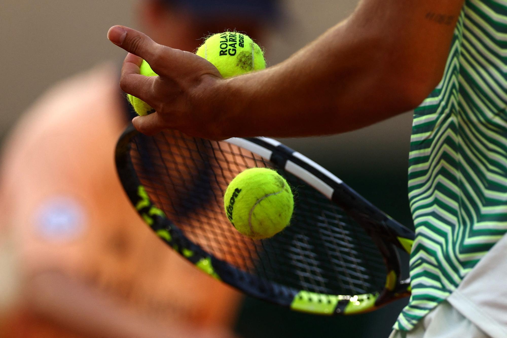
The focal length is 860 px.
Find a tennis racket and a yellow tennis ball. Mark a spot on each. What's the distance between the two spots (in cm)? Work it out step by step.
Tennis racket: at (286, 261), depth ~ 93.7 cm
Yellow tennis ball: at (259, 203), depth ~ 77.3 cm
Offset in the image plane ~ 7.6 cm
Depth offset = 93.7 - 77.3 = 16.4 cm
Distance = sqrt(offset in the image plane**2 + depth offset**2) = sqrt(7.6**2 + 16.4**2) = 18.1 cm
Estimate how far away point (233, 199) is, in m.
0.781
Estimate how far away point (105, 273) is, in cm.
98.5
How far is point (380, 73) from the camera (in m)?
0.526
